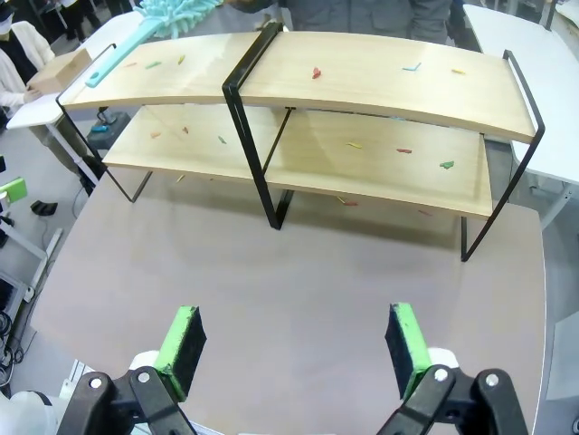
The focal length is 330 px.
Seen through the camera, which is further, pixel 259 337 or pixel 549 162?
pixel 549 162

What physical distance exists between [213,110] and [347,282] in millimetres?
476

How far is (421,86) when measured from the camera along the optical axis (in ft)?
1.237

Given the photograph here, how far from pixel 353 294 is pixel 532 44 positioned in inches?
50.95

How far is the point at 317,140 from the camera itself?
0.599 meters

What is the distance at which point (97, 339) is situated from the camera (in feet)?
2.027

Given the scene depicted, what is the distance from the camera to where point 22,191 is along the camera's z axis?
0.271 meters

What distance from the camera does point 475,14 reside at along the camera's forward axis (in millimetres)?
1089

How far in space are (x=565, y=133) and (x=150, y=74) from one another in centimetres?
107.4

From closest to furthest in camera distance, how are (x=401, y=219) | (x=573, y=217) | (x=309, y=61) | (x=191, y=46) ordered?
(x=309, y=61), (x=191, y=46), (x=401, y=219), (x=573, y=217)

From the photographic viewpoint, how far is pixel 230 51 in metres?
0.487

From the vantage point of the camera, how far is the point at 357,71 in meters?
0.407

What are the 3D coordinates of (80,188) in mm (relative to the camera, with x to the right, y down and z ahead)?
(-1583, -263, 2115)

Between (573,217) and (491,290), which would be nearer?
(491,290)

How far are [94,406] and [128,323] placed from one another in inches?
25.60

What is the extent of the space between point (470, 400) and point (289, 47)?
1.665ft

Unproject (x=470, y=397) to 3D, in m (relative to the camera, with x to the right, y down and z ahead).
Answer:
(0.058, 0.056, 0.083)

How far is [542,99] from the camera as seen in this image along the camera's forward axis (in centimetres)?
76.4

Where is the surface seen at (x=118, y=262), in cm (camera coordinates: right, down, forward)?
(-41.6, 9.6, 71.7)

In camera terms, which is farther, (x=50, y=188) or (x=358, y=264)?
(x=50, y=188)

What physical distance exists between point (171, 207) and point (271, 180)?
0.342m

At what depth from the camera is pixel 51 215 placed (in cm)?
204.0

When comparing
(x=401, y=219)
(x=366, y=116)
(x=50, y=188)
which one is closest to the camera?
(x=366, y=116)
